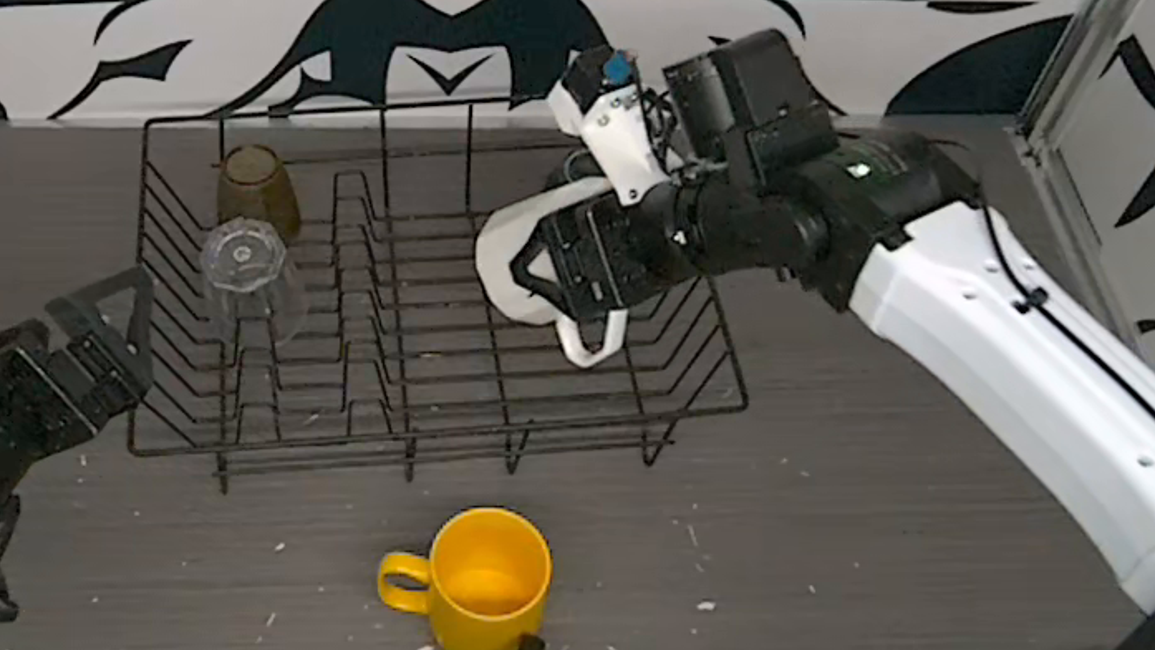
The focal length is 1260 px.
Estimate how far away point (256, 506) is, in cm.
98.9
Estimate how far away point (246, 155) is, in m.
1.08
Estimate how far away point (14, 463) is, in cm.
62.5
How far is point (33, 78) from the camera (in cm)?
123.8
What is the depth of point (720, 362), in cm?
93.7
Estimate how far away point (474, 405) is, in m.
1.01
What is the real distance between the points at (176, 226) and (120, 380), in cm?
44.3
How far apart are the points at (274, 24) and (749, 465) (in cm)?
59.0
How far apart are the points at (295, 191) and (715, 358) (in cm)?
38.9
